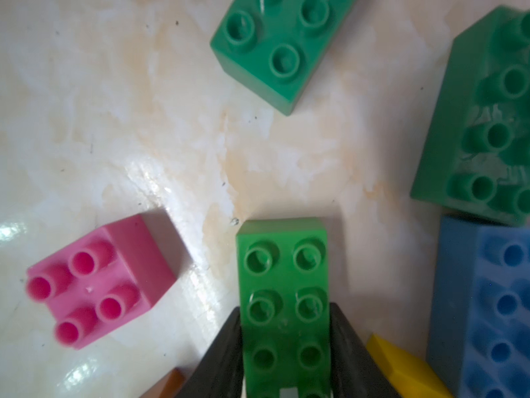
| the green end brick located at (x=506, y=94) left-right relation to gripper | right |
| the green end brick located at (x=506, y=94) vertical offset from gripper line, tool frame | up: 82 millimetres |
| the green end brick located at (x=506, y=94) camera depth | 72 millimetres |
